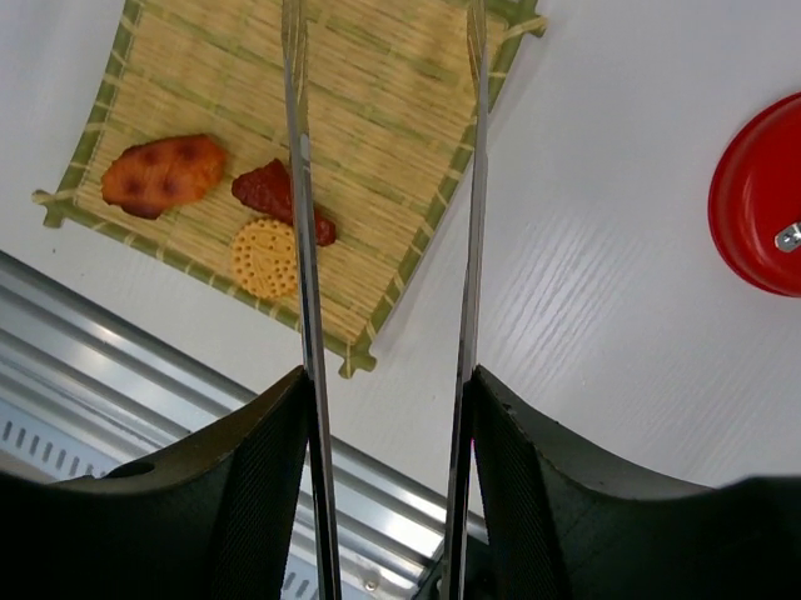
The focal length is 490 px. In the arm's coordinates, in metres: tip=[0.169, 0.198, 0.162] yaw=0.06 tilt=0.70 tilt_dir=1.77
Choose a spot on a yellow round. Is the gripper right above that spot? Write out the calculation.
Yellow round: at (265, 256)
Where the gripper would land: (419, 294)
Error right in the image ≈ -0.089 m
Error up in the image ≈ 0.021 m
Image right, in the arm's axes = (cos(yaw), sin(yaw)) = (cos(0.06), sin(0.06)) = (0.998, 0.060)
Image up, in the arm's axes = (-sin(yaw), cos(yaw)) = (-0.060, 0.998)
Move = error right × image right + error up × image up = -0.089 × (0.998, 0.060) + 0.021 × (-0.060, 0.998) = (-0.090, 0.016) m
New position = tip + move = (0.169, 0.198) + (-0.090, 0.016) = (0.079, 0.214) m
Length of the move = √((-0.090)² + 0.016²) = 0.091 m
Lined up (within 0.02 m)? 0.091 ≥ 0.02, so no
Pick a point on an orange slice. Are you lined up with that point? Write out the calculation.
Orange slice: at (163, 173)
Where the gripper would land: (419, 294)
Error right in the image ≈ -0.143 m
Error up in the image ≈ 0.068 m
Image right, in the arm's axes = (cos(yaw), sin(yaw)) = (cos(0.06), sin(0.06)) = (0.998, 0.060)
Image up, in the arm's axes = (-sin(yaw), cos(yaw)) = (-0.060, 0.998)
Move = error right × image right + error up × image up = -0.143 × (0.998, 0.060) + 0.068 × (-0.060, 0.998) = (-0.147, 0.059) m
New position = tip + move = (0.169, 0.198) + (-0.147, 0.059) = (0.022, 0.257) m
Length of the move = √((-0.147)² + 0.059²) = 0.158 m
Lined up (within 0.02 m)? 0.158 ≥ 0.02, so no
